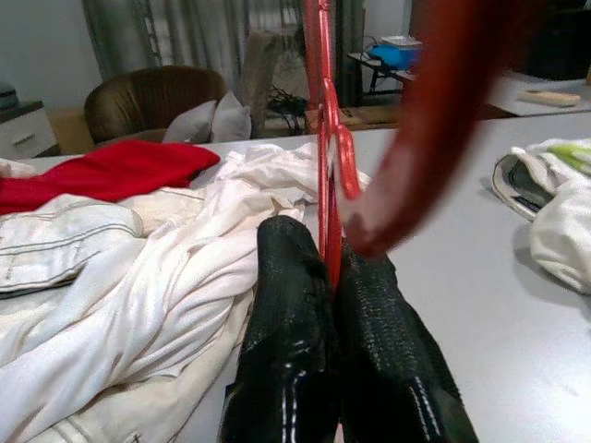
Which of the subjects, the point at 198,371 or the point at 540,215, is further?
the point at 540,215

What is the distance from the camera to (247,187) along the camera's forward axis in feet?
1.353

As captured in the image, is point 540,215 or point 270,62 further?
point 270,62

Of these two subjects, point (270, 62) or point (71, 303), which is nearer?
point (71, 303)

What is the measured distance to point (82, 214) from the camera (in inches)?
11.08

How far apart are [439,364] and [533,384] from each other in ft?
0.731

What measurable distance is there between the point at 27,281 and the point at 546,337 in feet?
1.144

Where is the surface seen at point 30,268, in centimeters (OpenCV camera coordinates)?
(-17.4, 3.3, 24.4)

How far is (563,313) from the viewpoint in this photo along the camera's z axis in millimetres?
281

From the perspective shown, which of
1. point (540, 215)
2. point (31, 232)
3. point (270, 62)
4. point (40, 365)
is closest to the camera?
point (40, 365)

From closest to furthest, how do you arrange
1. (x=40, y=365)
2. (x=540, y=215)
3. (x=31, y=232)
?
1. (x=40, y=365)
2. (x=31, y=232)
3. (x=540, y=215)

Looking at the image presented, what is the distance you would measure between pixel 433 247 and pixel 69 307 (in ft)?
0.999

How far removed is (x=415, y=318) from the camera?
0.066m

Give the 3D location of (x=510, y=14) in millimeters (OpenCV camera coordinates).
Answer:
(27, -26, 48)

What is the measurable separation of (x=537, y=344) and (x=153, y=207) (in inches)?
14.94

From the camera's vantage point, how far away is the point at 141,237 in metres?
0.272

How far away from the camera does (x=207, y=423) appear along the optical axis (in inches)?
8.69

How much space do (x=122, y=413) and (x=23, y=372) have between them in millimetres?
49

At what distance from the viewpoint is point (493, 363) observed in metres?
0.245

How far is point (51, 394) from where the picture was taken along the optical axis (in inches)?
6.77

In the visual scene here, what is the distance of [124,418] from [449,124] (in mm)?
205

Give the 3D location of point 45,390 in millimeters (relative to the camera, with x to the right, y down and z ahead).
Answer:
(-115, 79, 172)

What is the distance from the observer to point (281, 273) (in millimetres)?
68
